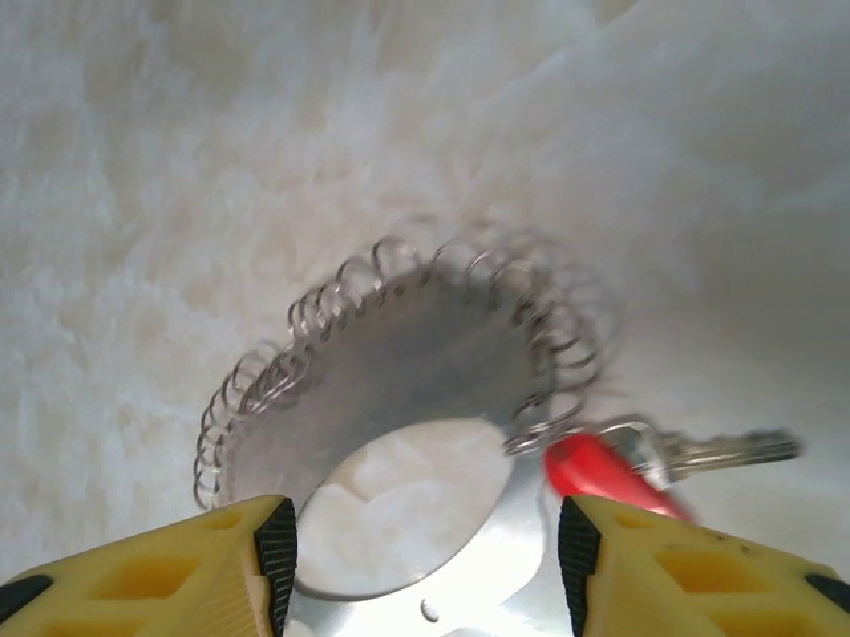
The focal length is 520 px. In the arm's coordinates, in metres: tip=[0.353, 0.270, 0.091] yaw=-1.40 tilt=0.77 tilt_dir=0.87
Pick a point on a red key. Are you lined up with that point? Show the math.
Red key: pixel (582, 467)
Spot straight below the gripper: (562, 463)
Gap right in the image ≈ 0.007 m
Gap up in the image ≈ 0.000 m
Image right, in the arm's axes = (cos(yaw), sin(yaw)) = (cos(-1.40), sin(-1.40)) = (0.170, -0.985)
Image up, in the arm's axes = (-sin(yaw), cos(yaw)) = (0.985, 0.170)
Move = gap right × image right + gap up × image up = 0.007 × (0.170, -0.985) + 0.000 × (0.985, 0.170) = (0.001, -0.007) m
Goal = tip + move = (0.353, 0.270) + (0.001, -0.007) = (0.354, 0.263) m
Distance to move = √(0.001² + (-0.007)²) = 0.007 m
Lined up (within 0.02 m)? 0.007 < 0.02, so yes
